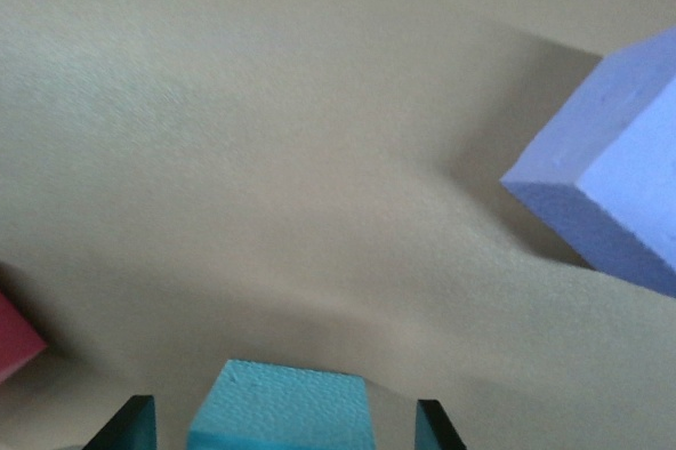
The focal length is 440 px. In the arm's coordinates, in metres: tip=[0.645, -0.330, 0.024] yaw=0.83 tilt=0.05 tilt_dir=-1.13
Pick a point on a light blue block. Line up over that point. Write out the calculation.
Light blue block: at (281, 448)
Spot straight below the gripper: (286, 421)
Gap right in the image ≈ 0.001 m
Gap up in the image ≈ 0.006 m (measured parallel to the ground, though from here the point appears below the landing spot)
Image right, in the arm's axes = (cos(yaw), sin(yaw)) = (cos(0.83), sin(0.83)) = (0.675, 0.738)
Image up, in the arm's axes = (-sin(yaw), cos(yaw)) = (-0.738, 0.675)
Move = gap right * image right + gap up * image up = 0.001 * (0.675, 0.738) + 0.006 * (-0.738, 0.675) = (-0.004, 0.005) m
Target = tip + move = (0.645, -0.330) + (-0.004, 0.005) = (0.641, -0.325) m
Length of the move = sqrt((-0.004)^2 + 0.005^2) = 0.006 m
Lined up already (within 0.02 m)? 0.006 < 0.02, so yes
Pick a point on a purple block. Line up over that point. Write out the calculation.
Purple block: at (596, 174)
Spot straight below the gripper: (286, 421)
Gap right in the image ≈ 0.088 m
Gap up in the image ≈ 0.087 m
Image right, in the arm's axes = (cos(yaw), sin(yaw)) = (cos(0.83), sin(0.83)) = (0.675, 0.738)
Image up, in the arm's axes = (-sin(yaw), cos(yaw)) = (-0.738, 0.675)
Move = gap right * image right + gap up * image up = 0.088 * (0.675, 0.738) + 0.087 * (-0.738, 0.675) = (-0.005, 0.124) m
Target = tip + move = (0.645, -0.330) + (-0.005, 0.124) = (0.640, -0.206) m
Length of the move = sqrt((-0.005)^2 + 0.124^2) = 0.124 m
Lined up already (within 0.02 m)? 0.124 >= 0.02, so no
